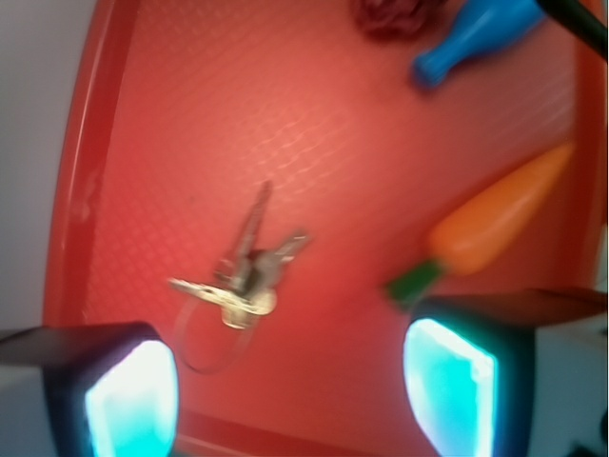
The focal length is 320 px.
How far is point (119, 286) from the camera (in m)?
0.19
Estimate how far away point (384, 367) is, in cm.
17.7
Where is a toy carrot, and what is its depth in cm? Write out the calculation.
Location: (495, 228)
Endpoints: (466, 201), (503, 251)
Size in pixels = √((503 - 466)² + (251 - 201)²) = 62 px
Real size ≈ 2.9 cm
Distance = focal length · real size / size in pixels = 320 · 2.9 / 62 = 15.0 cm
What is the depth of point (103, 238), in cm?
18.5
